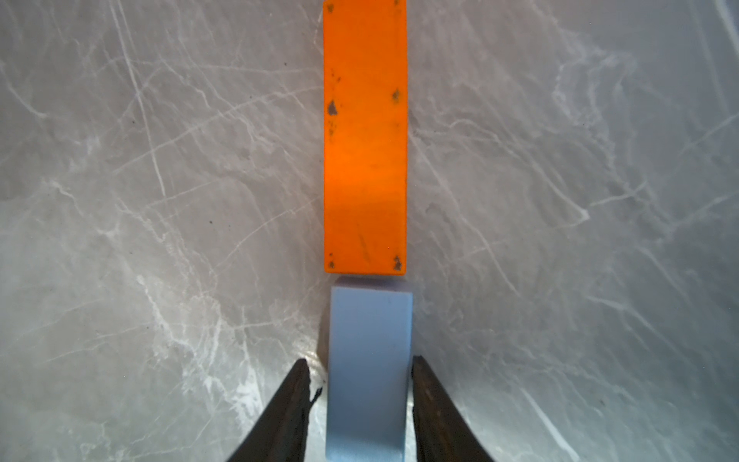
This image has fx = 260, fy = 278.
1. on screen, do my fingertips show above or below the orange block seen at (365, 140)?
below
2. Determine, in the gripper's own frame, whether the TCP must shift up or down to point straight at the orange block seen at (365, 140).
up
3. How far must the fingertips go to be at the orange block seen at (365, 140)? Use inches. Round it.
3 in
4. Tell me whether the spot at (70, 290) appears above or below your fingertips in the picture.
above
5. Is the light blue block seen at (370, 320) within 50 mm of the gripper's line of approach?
yep
